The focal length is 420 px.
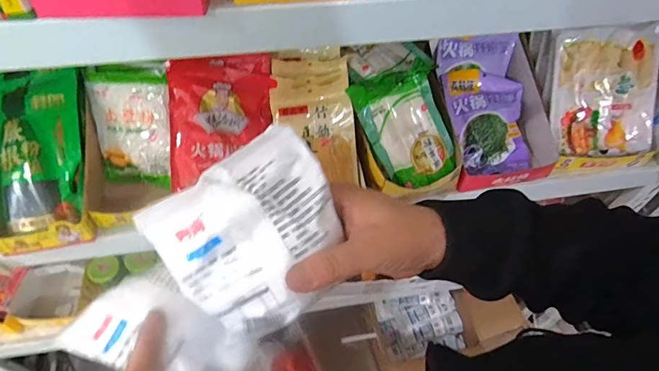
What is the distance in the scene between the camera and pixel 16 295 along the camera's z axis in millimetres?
1010

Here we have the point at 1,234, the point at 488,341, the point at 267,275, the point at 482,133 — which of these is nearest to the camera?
the point at 267,275

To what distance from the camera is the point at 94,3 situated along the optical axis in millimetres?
388

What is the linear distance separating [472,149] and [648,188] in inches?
18.50

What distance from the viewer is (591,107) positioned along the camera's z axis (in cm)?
84.9

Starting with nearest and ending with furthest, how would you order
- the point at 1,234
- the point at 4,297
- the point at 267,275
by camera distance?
the point at 267,275
the point at 1,234
the point at 4,297

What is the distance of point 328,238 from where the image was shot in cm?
27.8

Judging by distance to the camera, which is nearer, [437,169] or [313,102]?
[313,102]

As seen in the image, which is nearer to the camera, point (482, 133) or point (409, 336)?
point (482, 133)

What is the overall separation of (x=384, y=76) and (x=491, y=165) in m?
0.302

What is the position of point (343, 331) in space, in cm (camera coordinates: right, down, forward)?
(4.8, 49.2, 140.1)

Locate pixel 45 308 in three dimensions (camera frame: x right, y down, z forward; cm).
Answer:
(-68.9, 29.8, 100.7)

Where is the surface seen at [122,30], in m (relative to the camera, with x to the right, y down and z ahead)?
(-0.212, -0.159, 0.424)

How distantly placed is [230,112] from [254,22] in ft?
0.820

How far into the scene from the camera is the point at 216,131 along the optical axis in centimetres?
66.1

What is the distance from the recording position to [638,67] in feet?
2.820

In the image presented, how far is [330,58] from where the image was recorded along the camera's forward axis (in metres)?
0.720

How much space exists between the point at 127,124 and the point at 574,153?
86.4 cm

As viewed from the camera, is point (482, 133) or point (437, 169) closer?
point (437, 169)

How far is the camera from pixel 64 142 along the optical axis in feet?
2.229

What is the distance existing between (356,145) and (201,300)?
1.499 ft

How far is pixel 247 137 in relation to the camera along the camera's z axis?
0.679 metres

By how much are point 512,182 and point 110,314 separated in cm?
69.6
